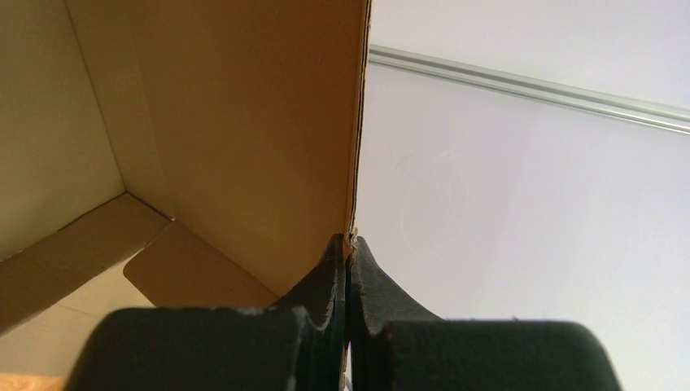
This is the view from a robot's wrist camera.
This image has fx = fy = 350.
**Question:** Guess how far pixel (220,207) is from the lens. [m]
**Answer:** about 0.221 meters

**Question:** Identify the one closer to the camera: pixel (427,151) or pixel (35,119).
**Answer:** pixel (35,119)

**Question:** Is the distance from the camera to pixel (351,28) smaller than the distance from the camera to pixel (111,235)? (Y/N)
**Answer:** Y

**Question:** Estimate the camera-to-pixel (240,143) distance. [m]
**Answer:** about 0.179 meters

